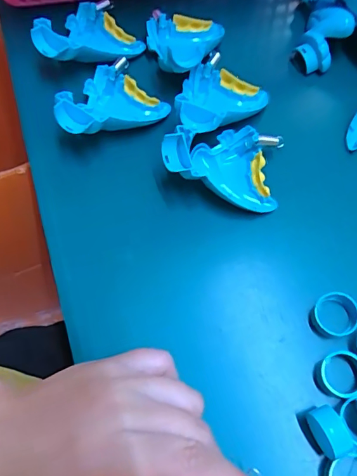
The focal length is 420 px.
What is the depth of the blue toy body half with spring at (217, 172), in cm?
26.6
